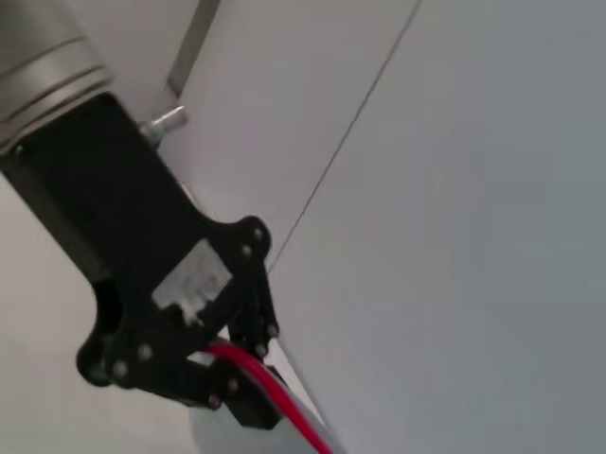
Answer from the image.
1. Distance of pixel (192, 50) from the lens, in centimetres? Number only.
84.5
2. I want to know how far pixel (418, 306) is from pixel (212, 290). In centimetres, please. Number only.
25.4
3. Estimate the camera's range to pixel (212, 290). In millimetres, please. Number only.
214
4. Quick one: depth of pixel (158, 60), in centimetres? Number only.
83.2
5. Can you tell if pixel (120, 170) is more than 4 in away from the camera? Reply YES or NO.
YES.
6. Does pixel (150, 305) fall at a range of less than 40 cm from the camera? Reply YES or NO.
YES.
